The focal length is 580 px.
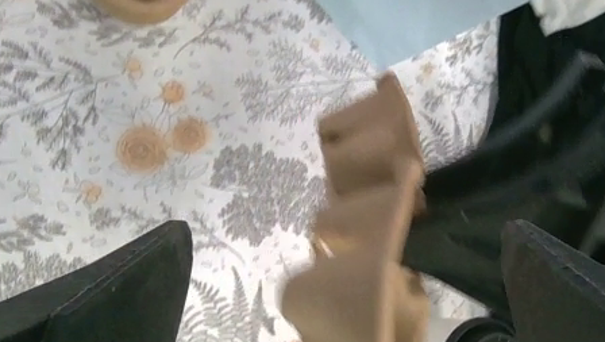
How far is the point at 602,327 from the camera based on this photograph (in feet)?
0.28

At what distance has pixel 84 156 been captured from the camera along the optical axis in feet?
1.57

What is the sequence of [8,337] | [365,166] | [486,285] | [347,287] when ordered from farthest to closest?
[365,166]
[486,285]
[347,287]
[8,337]

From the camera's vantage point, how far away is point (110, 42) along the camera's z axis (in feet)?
1.61

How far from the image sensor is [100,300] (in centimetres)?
10.0

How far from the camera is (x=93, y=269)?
0.11m

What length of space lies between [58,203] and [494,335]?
36.3 cm

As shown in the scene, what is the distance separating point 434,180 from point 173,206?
0.28 m

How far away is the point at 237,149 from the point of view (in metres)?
0.53

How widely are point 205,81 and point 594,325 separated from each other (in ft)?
1.51

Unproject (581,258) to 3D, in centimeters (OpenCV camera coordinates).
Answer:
(5.5, 1.7, 11.0)

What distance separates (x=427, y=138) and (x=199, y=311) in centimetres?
28.5

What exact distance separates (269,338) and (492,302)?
0.31 metres

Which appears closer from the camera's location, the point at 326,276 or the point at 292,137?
the point at 326,276

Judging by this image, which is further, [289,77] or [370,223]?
[289,77]

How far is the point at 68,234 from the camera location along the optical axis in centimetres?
46.9

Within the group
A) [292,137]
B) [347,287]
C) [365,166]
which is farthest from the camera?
[292,137]

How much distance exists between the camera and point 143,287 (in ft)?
0.39

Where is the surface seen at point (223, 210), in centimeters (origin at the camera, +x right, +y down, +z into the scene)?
(-6.7, 3.4, 51.7)

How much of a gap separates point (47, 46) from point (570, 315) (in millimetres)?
465

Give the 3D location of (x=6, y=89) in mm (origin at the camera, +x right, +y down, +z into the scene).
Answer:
(-224, -62, 460)

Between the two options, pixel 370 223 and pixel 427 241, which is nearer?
pixel 370 223

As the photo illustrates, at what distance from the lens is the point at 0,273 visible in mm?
450
